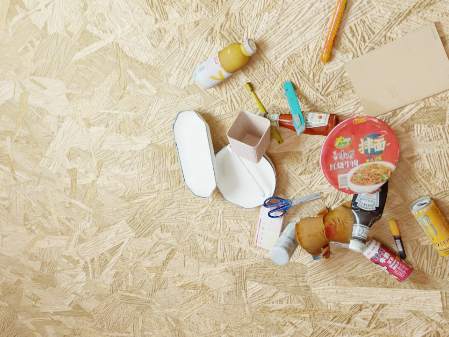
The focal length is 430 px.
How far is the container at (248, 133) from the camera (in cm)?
112.7
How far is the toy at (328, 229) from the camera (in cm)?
115.6
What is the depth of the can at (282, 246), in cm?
121.8
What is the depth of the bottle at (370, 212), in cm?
106.8
